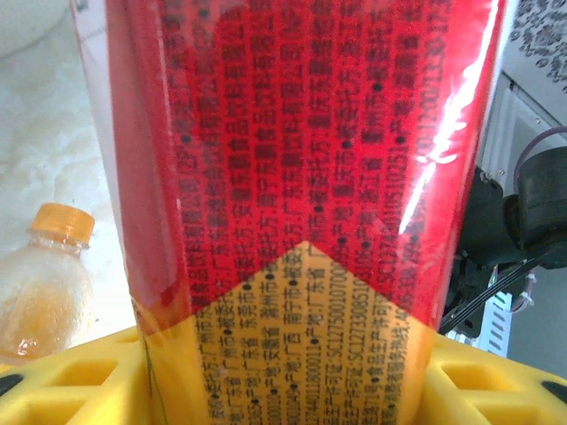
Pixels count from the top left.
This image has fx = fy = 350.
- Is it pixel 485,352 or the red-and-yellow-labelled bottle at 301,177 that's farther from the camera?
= pixel 485,352
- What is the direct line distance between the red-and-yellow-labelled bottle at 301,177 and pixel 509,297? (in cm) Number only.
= 43.2
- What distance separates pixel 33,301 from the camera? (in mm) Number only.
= 180
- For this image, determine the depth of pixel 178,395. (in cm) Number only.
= 6.2
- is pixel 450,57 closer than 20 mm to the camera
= nope
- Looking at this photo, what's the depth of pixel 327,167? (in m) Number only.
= 0.050
